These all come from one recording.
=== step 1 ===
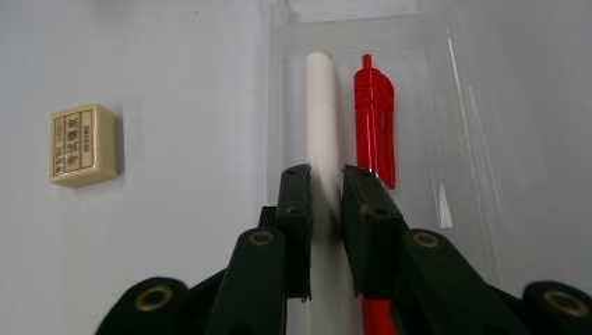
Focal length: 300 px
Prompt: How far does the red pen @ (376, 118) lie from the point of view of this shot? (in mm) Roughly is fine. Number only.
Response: 120

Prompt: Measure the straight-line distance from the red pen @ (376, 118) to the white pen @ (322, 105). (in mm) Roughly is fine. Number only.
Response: 27

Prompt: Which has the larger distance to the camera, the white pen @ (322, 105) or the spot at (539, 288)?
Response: white pen @ (322, 105)

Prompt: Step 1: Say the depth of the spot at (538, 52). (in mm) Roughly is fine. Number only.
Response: 133

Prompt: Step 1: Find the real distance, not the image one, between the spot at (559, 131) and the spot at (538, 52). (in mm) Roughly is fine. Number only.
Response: 38

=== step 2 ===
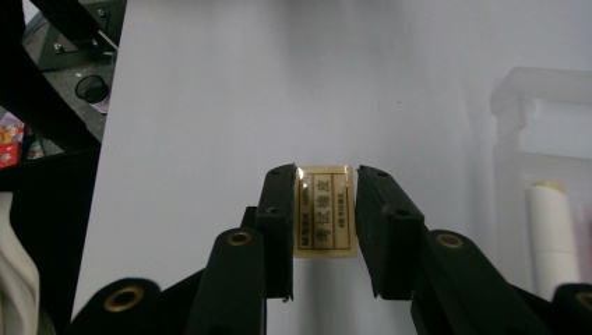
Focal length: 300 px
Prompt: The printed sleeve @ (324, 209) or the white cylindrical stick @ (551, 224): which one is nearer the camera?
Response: printed sleeve

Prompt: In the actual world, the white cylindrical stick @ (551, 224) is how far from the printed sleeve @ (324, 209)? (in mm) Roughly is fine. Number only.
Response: 99

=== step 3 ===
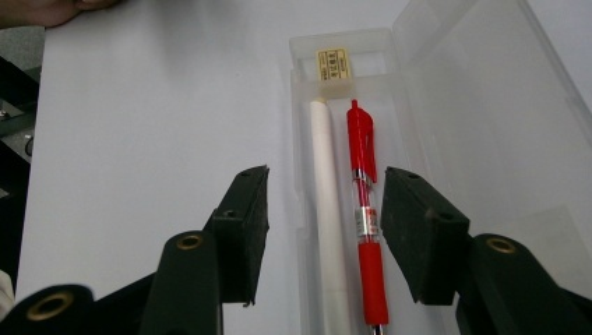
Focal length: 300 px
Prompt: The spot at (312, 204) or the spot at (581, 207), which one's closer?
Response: spot at (581, 207)

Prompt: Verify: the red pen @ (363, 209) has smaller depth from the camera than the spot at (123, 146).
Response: yes

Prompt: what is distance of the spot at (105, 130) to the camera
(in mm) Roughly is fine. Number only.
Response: 223

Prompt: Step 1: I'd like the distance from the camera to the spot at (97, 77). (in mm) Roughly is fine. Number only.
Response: 154

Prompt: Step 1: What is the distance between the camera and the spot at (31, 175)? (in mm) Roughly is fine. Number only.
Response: 141

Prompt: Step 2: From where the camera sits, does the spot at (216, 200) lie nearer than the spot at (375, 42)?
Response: yes

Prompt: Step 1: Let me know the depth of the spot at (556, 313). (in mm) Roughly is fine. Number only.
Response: 48

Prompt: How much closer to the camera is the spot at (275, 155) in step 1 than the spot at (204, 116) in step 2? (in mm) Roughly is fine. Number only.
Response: 34

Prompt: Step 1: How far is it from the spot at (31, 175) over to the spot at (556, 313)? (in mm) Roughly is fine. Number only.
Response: 191

